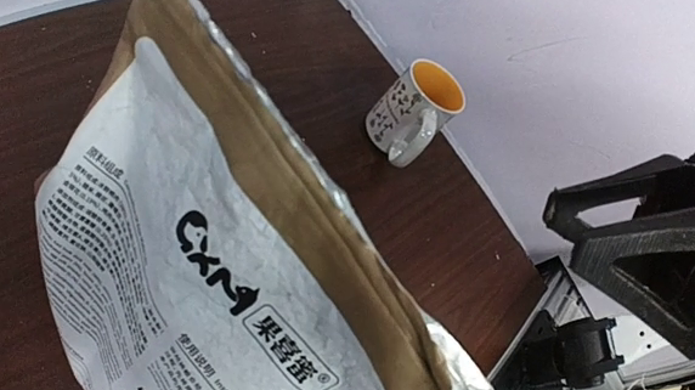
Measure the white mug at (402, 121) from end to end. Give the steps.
Actual span ≈ 13.8 cm
Edge pixels: (378, 147), (448, 74)
Span in the image = √((448 - 378)² + (147 - 74)²) = 101 px
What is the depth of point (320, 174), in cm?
12.1
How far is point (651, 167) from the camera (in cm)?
16.8
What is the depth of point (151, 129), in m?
0.14
